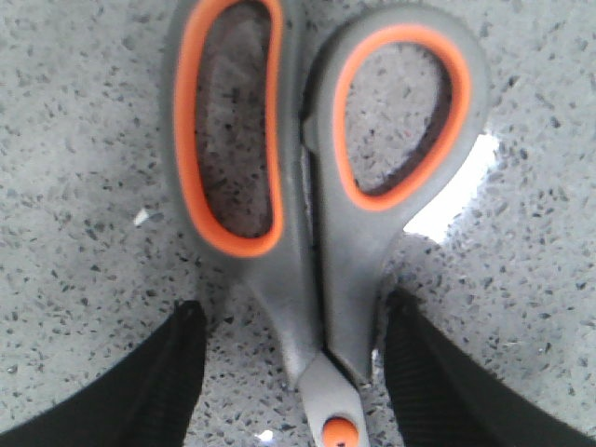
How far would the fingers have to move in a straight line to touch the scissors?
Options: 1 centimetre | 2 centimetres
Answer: 1 centimetre
